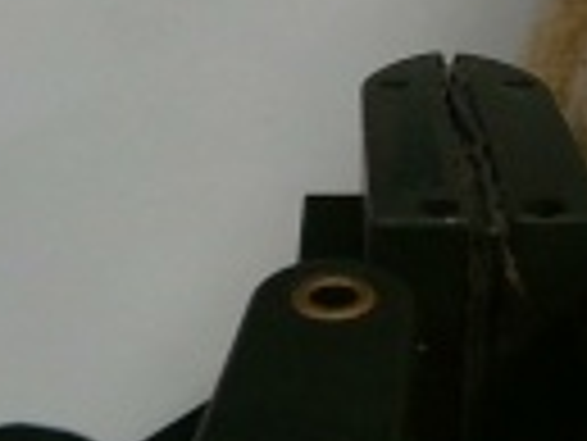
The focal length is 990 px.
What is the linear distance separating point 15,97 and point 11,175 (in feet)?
0.077

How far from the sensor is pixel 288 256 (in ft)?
0.650

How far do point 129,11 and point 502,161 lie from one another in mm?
176

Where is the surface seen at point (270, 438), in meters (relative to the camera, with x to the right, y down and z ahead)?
(-0.001, 0.013, 0.062)

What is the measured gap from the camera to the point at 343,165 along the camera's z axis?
21.1cm

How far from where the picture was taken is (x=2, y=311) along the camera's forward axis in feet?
0.648

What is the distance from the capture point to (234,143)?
0.714 ft

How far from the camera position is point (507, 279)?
0.080 meters

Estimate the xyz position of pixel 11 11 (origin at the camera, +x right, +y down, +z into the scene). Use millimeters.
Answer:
(-71, -53, 251)

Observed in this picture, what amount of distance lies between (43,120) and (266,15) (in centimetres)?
5.9

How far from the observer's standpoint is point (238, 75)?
0.230 metres

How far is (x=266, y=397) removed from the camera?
6.5 cm

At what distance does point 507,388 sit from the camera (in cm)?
8.4

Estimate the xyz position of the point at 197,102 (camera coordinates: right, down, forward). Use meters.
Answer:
(-0.021, -0.027, 0.226)

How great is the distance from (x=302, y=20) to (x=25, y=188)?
0.076 meters

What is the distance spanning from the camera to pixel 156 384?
185 mm
